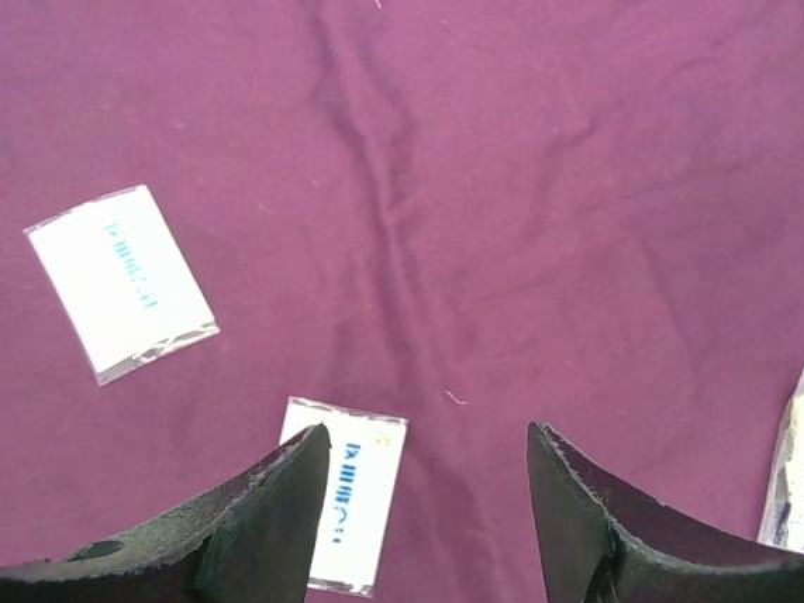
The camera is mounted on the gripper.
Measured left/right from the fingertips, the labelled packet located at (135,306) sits 12 centimetres to the left.
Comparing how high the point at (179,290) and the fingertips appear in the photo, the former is higher.
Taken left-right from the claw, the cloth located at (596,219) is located 8 centimetres to the right.
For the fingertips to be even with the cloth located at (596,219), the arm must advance 15 centimetres.
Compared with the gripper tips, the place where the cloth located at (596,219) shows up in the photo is higher.
